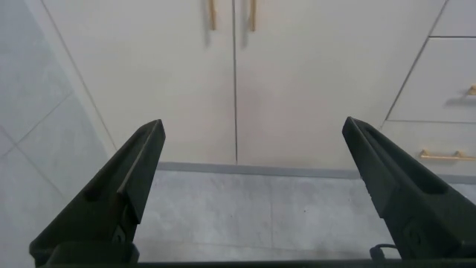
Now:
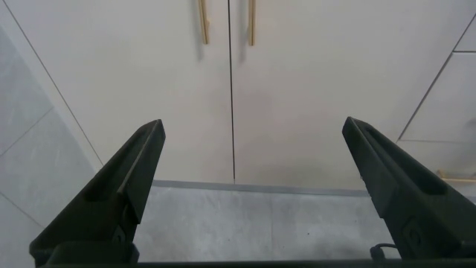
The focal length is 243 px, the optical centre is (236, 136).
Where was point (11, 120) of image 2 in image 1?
[39, 99]
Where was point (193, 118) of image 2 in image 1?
[200, 101]
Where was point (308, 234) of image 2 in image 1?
[304, 211]
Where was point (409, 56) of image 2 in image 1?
[391, 42]
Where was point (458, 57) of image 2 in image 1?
[434, 42]
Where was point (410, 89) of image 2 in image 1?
[393, 72]
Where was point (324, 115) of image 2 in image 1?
[318, 96]
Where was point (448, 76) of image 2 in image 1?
[425, 60]
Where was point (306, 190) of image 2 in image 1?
[302, 172]
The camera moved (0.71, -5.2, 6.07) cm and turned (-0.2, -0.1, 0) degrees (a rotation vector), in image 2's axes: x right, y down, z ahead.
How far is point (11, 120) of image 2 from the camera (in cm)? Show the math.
Match in image 1: (39, 99)
Lens distortion: small
Corrected for the turn = (39, 99) rotated by (0.2, 0.1, 0) degrees = (40, 98)
Disparity in x = 40 - 11 = 29 px
Pixels from centre = 40 - 236 = -196 px
Depth = (focal length * move right - pixels from centre * move ahead) / disparity = (243 * 0.71 - (-196) * 6.07) / 29 = (172.53 - (-1189.72)) / 29 = 1362.25 / 29 = 47.0 cm
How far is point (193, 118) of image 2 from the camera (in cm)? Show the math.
Match in image 1: (200, 101)
Lens distortion: small
Corrected for the turn = (200, 101) rotated by (0.2, 0.1, 0) degrees = (200, 100)
Disparity in y = 100 - 118 = -18 px
Pixels from centre = 100 - 136 = -36 px
Depth = (focal length * move down - pixels from centre * move ahead) / disparity = (243 * (-5.2) - (-36) * 6.07) / (-18) = (-1263.6 - (-218.52)) / (-18) = -1045.08 / (-18) = 58.1 cm
